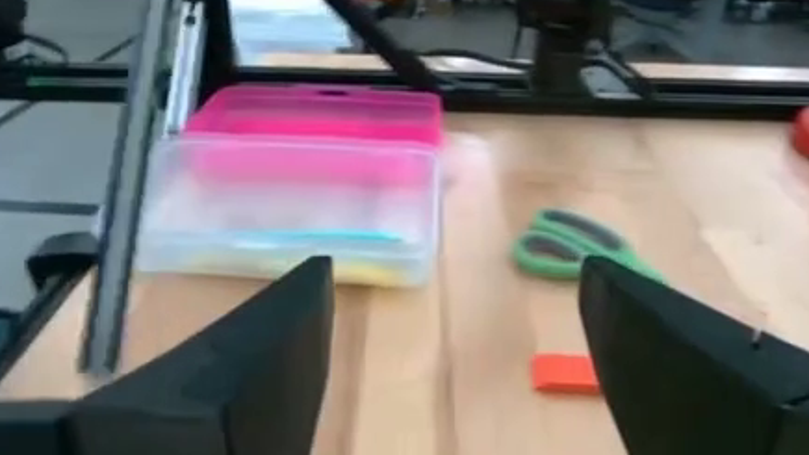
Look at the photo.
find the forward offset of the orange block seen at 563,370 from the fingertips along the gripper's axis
0.158 metres
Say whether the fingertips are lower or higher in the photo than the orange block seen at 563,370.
higher
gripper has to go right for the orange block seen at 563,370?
yes
